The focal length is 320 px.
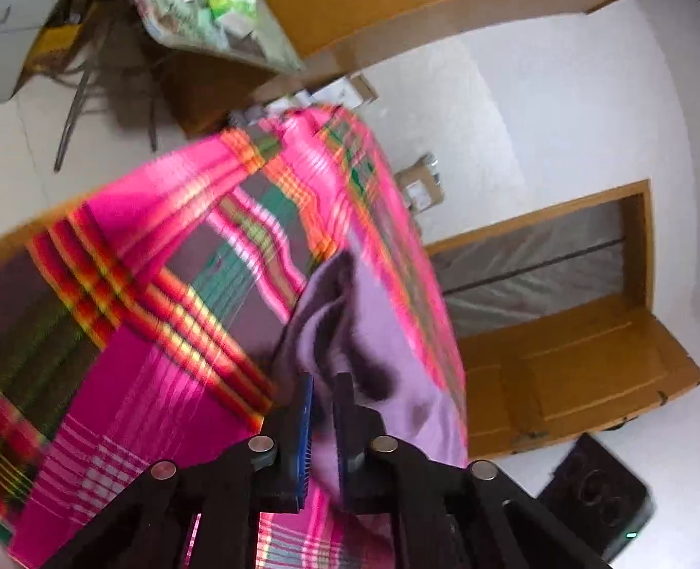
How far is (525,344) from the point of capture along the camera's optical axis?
1784mm

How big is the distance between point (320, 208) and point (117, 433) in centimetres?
22.4

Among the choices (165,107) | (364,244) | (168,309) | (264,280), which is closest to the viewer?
(168,309)

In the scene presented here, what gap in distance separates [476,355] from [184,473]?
2109 millimetres

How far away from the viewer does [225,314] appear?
0.14 meters

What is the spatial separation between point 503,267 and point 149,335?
82.48 inches

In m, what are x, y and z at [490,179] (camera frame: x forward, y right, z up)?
(1.414, 0.710, 0.527)

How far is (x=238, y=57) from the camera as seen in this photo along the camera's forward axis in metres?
0.47

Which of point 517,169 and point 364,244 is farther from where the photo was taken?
point 517,169

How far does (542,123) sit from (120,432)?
1.75 m

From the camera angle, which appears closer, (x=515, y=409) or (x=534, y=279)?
(x=515, y=409)

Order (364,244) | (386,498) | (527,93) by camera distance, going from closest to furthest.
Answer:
(386,498), (364,244), (527,93)

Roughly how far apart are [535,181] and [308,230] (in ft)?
5.14

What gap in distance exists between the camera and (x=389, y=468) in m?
0.07

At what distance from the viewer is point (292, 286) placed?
0.658ft

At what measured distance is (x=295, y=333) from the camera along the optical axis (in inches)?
7.13

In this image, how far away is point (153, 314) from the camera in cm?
10.3

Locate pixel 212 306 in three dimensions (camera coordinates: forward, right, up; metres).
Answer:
(0.132, -0.061, -0.010)

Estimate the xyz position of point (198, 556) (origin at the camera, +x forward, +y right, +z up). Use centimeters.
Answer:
(3.9, -2.8, -5.3)

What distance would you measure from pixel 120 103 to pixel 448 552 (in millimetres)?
1237

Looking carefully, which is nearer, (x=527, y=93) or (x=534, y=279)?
(x=527, y=93)

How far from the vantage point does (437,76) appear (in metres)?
1.23

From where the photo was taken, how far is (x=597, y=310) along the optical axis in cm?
168.2
